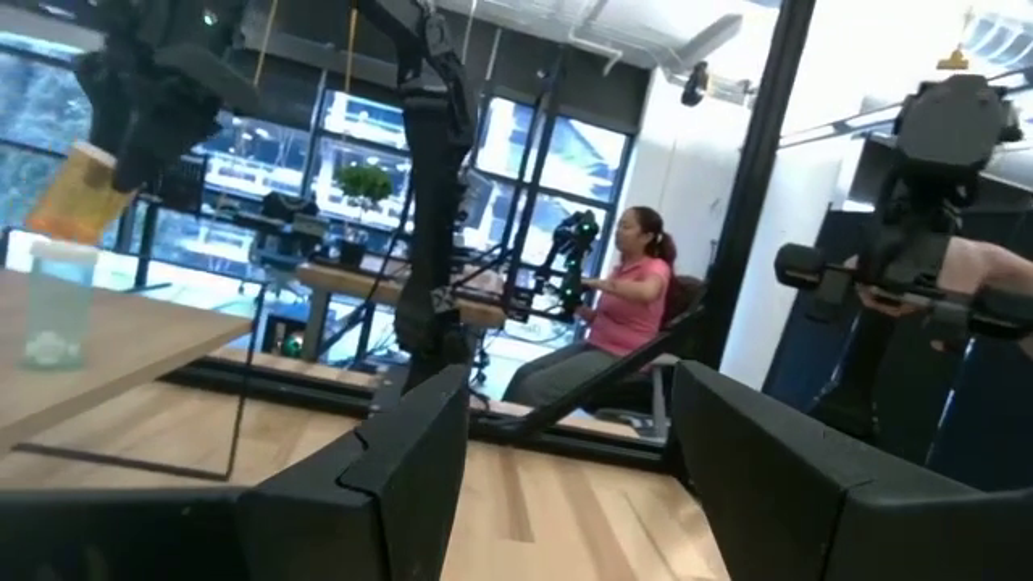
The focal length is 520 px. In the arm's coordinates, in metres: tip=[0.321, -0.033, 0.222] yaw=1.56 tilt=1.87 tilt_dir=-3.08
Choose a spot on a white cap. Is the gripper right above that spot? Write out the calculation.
White cap: pixel (58, 250)
Where the gripper would land: below the image
Error right in the image ≈ -0.242 m
Error up in the image ≈ 0.147 m
Image right, in the arm's axes = (cos(yaw), sin(yaw)) = (cos(1.56), sin(1.56)) = (0.011, 1.000)
Image up, in the arm's axes = (-sin(yaw), cos(yaw)) = (-1.000, 0.011)
Move = error right × image right + error up × image up = -0.242 × (0.011, 1.000) + 0.147 × (-1.000, 0.011) = (-0.150, -0.240) m
Target = tip + move = (0.321, -0.033) + (-0.150, -0.240) = (0.171, -0.273) m
Distance to move = √((-0.150)² + (-0.240)²) = 0.283 m
Lined up (within 0.02 m)? 0.283 ≥ 0.02, so no
